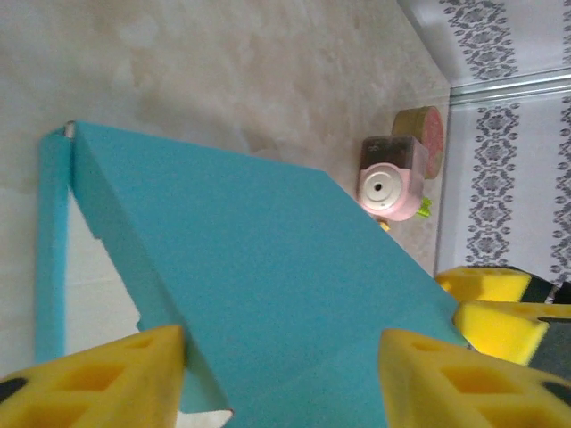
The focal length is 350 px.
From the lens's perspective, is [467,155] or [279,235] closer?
[279,235]

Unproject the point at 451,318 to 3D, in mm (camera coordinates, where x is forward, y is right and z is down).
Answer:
(190, 94, 55)

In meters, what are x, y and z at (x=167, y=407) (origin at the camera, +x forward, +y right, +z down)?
(0.082, -0.026, 0.045)

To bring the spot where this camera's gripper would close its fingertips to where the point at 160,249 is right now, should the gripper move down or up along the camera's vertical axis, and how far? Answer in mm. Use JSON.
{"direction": "up", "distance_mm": 24}

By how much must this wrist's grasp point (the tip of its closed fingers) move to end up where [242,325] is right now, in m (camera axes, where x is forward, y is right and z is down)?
(0.011, -0.012, -0.002)

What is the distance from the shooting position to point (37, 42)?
0.155 m

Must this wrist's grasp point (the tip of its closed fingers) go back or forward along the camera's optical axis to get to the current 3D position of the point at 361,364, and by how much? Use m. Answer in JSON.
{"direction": "forward", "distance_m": 0.025}

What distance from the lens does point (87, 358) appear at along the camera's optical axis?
7.2cm

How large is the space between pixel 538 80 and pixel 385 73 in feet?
1.264

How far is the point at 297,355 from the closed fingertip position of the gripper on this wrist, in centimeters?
1.5

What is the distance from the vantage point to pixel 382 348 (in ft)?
0.300

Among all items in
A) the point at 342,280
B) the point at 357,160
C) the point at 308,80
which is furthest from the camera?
the point at 357,160

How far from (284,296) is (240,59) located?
189 millimetres

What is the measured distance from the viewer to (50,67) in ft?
0.523

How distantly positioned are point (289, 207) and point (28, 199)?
12.2 cm

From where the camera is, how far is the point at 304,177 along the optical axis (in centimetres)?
23.7

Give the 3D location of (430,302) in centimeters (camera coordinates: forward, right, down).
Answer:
(18.8, 8.1, 4.6)

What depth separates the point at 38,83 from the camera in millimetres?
156

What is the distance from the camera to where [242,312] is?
0.109m

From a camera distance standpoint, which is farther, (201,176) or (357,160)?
(357,160)

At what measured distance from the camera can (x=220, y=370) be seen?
90 mm

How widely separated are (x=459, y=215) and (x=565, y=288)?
510 mm

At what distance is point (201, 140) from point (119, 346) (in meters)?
0.170

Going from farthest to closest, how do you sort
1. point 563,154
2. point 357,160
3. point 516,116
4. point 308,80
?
point 516,116
point 563,154
point 357,160
point 308,80

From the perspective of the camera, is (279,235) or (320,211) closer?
(279,235)

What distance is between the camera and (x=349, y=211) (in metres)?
0.227

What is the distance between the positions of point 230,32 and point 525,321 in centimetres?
24.4
